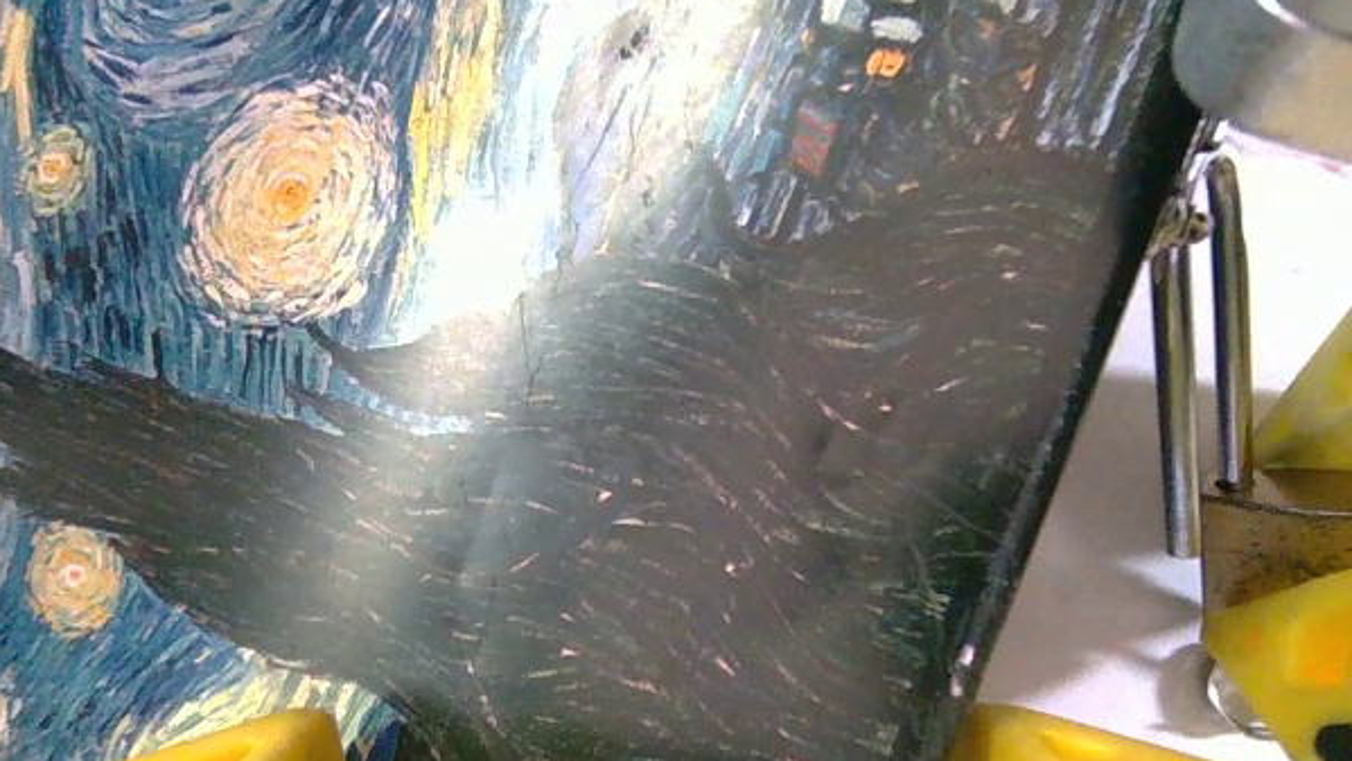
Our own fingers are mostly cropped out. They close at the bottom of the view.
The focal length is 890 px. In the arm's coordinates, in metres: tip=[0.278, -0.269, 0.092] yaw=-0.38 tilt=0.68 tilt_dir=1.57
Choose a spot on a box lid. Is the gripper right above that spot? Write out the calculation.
Box lid: at (585, 448)
Going straight down, the gripper lands at: (645, 753)
Gap right in the picture ≈ -0.003 m
Gap up in the picture ≈ 0.031 m
Picture right, in the arm's axes = (cos(yaw), sin(yaw)) = (cos(-0.38), sin(-0.38)) = (0.929, -0.371)
Picture up, in the arm's axes = (-sin(yaw), cos(yaw)) = (0.371, 0.929)
Move = gap right · picture right + gap up · picture up = -0.003 · (0.929, -0.371) + 0.031 · (0.371, 0.929) = (0.009, 0.030) m
Goal = tip + move = (0.278, -0.269) + (0.009, 0.030) = (0.287, -0.239) m
Length of the move = √(0.009² + 0.030²) = 0.031 m
Lined up (within 0.02 m)? 0.031 ≥ 0.02, so no
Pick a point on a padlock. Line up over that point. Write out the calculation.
Padlock: at (1260, 538)
Going straight down, the gripper lands at: (645, 753)
Gap right in the picture ≈ 0.078 m
Gap up in the picture ≈ 0.023 m
Picture right, in the arm's axes = (cos(yaw), sin(yaw)) = (cos(-0.38), sin(-0.38)) = (0.929, -0.371)
Picture up, in the arm's axes = (-sin(yaw), cos(yaw)) = (0.371, 0.929)
Move = gap right · picture right + gap up · picture up = 0.078 · (0.929, -0.371) + 0.023 · (0.371, 0.929) = (0.081, -0.008) m
Goal = tip + move = (0.278, -0.269) + (0.081, -0.008) = (0.359, -0.277) m
Length of the move = √(0.081² + (-0.008)²) = 0.081 m
Already lined up (within 0.02 m)? 0.081 ≥ 0.02, so no
